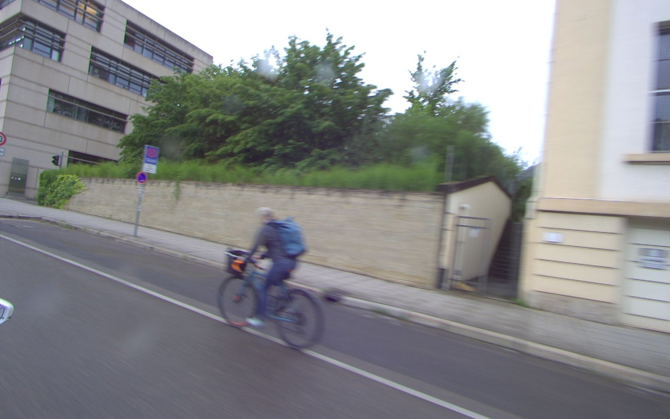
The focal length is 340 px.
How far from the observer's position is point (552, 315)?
8.08 metres

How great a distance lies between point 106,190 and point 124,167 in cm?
159

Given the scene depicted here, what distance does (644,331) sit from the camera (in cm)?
765

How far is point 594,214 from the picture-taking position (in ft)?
26.8

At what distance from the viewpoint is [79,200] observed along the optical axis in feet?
64.0

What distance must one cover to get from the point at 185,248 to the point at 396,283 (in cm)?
691

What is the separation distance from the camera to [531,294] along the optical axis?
863 cm

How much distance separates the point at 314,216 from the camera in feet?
37.7

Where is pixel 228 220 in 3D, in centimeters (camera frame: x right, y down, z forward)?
(-426, 5, 1351)

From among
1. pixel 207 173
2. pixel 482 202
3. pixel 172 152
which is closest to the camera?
pixel 482 202

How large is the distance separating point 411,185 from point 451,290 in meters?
3.21

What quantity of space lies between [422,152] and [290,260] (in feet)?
31.6

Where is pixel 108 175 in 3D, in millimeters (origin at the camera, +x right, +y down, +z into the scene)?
(-12643, -2339, 19086)

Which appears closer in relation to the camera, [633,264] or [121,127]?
[633,264]

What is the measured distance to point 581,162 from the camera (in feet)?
27.7

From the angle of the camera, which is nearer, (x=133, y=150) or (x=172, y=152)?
(x=133, y=150)

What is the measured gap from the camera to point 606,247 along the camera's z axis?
8009 millimetres

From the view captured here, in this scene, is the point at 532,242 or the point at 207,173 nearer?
the point at 532,242

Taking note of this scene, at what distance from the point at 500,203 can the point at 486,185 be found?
3.20 meters

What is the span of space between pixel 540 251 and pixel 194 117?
52.8 feet

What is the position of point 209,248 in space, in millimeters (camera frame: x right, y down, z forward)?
(-4410, 979, 11997)

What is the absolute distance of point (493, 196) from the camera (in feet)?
48.5

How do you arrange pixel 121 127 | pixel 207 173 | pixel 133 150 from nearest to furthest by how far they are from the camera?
pixel 207 173 < pixel 133 150 < pixel 121 127
